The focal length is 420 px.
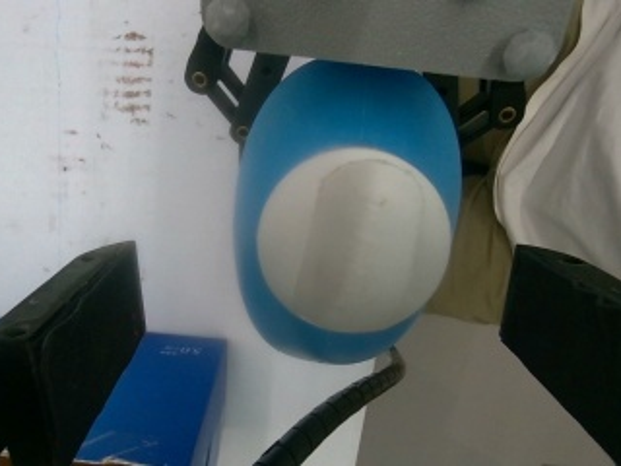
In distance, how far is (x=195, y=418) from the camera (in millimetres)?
276

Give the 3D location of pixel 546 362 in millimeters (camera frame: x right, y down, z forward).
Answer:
(49, 27, 91)

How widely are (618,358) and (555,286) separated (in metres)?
0.017

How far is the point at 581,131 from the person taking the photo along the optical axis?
0.410m

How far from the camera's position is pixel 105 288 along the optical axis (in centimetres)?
7.7

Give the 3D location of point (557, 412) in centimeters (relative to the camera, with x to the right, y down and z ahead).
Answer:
(65.2, 47.7, 116.0)

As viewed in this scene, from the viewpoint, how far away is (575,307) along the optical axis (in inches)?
3.24

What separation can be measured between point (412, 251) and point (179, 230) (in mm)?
293

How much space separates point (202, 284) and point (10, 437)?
0.318 meters

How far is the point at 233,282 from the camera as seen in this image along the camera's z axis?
0.376 metres

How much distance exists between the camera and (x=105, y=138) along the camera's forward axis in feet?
1.124

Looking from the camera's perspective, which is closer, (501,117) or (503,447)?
(501,117)

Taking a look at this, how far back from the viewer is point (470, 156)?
0.524 metres

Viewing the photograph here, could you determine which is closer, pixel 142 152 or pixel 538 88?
pixel 142 152

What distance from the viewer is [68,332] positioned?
6.5cm

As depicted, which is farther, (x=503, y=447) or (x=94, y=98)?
(x=503, y=447)

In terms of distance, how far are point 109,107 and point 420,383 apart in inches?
40.84

